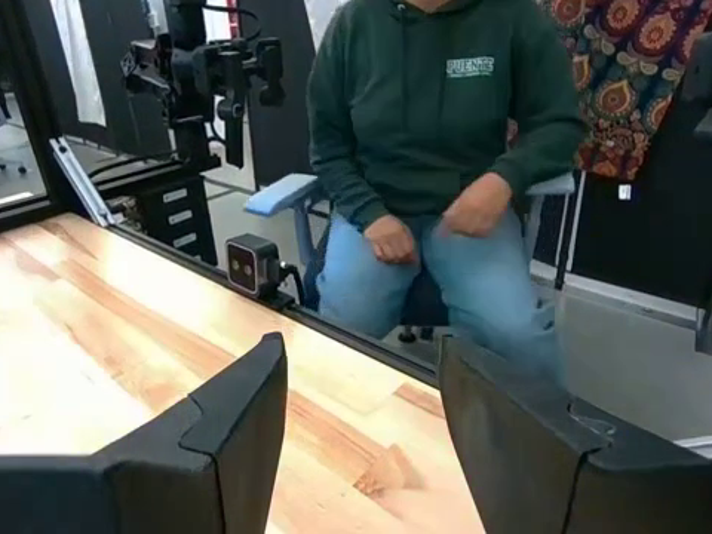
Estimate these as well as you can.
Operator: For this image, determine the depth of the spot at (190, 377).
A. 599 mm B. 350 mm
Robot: B. 350 mm
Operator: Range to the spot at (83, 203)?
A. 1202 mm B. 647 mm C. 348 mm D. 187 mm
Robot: B. 647 mm
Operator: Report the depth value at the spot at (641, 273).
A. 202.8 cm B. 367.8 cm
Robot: A. 202.8 cm
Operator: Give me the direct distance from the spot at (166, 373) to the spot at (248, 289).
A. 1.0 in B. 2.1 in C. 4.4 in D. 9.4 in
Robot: C. 4.4 in
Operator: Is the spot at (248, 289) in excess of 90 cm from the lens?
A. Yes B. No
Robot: B. No
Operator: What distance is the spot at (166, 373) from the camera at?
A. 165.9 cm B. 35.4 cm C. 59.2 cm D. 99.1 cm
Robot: B. 35.4 cm
